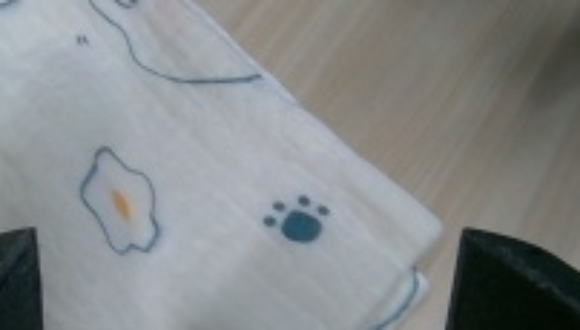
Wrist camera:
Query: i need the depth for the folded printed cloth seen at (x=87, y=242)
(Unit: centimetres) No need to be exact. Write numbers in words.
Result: fifteen centimetres
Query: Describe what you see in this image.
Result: A folded white cloth printed with simple drawings, including a blue paw print and a wavy outline with an orange center, lies on a light wood-grain surface. The dark tips of the gripper show at the lower left and lower right. The picture is slightly blurry, and the upper right is in shadow.
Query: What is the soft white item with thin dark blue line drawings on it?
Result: A folded printed cloth
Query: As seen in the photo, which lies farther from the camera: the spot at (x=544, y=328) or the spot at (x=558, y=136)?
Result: the spot at (x=558, y=136)
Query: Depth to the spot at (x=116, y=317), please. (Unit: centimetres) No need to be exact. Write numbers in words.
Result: fifteen centimetres
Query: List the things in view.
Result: Printed cloth, wood-grain surface, two dark gripper fingers
